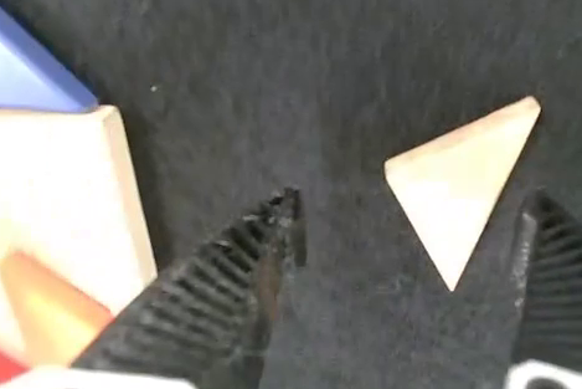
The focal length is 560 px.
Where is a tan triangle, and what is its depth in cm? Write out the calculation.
Pixel: (446, 183)
Edge pixels: (406, 152), (498, 196)
Span in the image = √((498 - 406)² + (196 - 152)²) = 102 px
True span ≈ 2.2 cm
Depth = focal length × true span / span in the image = 560 × 2.2 / 102 = 12.1 cm
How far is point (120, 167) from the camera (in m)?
0.12
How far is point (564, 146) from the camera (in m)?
0.12
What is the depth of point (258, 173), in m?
0.13
